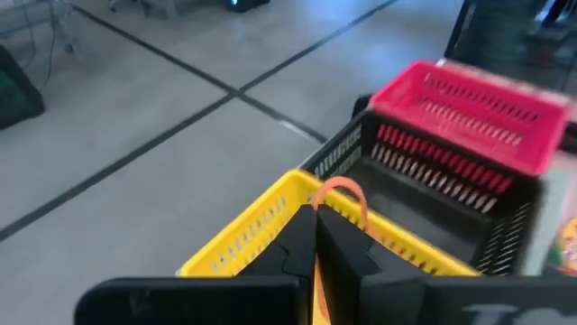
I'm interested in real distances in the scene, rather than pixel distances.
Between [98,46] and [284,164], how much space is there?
7.923 feet

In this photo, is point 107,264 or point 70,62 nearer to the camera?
point 107,264

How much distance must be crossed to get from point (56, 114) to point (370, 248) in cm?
264.4

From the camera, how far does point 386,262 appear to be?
0.064 meters

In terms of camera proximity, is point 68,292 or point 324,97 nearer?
point 68,292

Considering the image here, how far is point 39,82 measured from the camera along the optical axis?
231.8cm

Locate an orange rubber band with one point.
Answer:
(343,193)

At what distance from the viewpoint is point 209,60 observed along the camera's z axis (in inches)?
98.39

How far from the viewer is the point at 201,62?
2.492 m

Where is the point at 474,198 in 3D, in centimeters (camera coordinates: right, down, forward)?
(16.3, 2.9, 25.6)

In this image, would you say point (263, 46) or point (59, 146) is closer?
point (59, 146)

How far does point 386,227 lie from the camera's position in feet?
0.628

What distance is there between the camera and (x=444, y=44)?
255.0 cm

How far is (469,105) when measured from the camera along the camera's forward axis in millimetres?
324

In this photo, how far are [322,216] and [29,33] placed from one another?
11.120 ft

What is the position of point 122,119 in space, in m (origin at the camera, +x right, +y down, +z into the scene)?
(-1.160, -0.316, 2.001)

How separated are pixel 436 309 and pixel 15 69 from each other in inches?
104.87

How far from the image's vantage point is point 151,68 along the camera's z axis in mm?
2464
